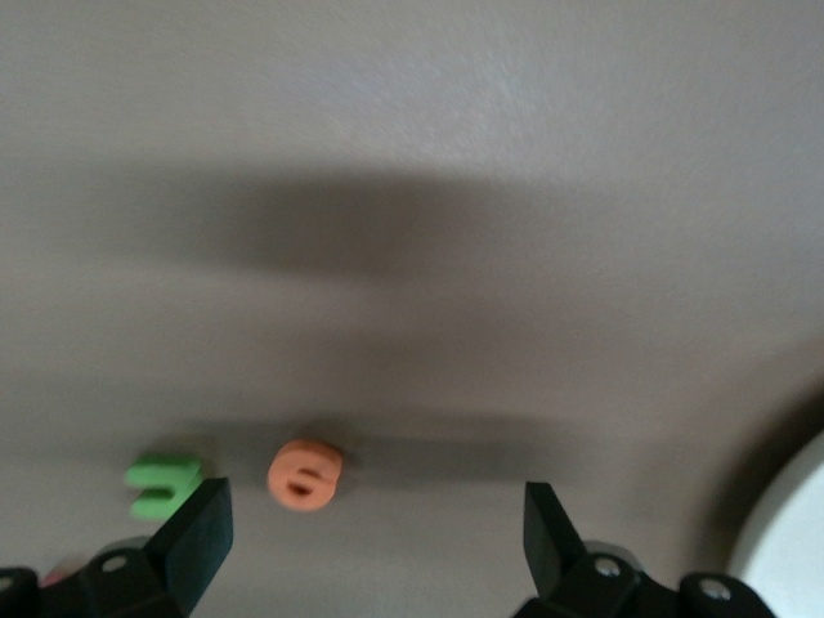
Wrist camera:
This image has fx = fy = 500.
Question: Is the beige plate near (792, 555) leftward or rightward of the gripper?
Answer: right

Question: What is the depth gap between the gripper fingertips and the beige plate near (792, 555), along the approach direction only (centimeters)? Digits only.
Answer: 2.1

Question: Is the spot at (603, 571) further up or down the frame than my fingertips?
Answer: down

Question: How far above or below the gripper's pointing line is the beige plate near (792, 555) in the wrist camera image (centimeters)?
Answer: down by 3.8

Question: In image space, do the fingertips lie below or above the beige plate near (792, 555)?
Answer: above

